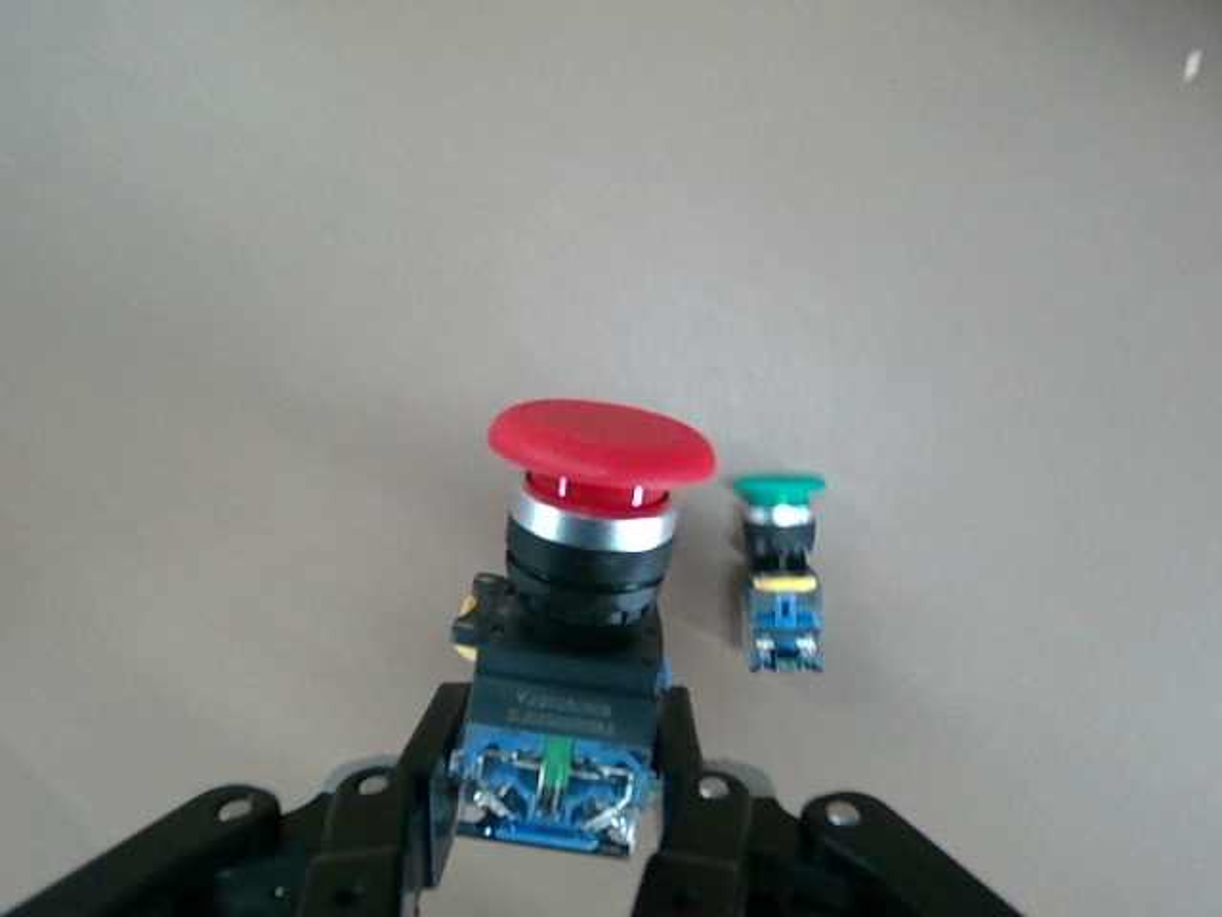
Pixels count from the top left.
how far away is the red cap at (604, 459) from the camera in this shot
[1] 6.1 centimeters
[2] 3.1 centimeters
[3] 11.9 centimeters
[3]
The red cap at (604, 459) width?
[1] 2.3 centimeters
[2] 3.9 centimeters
[2]
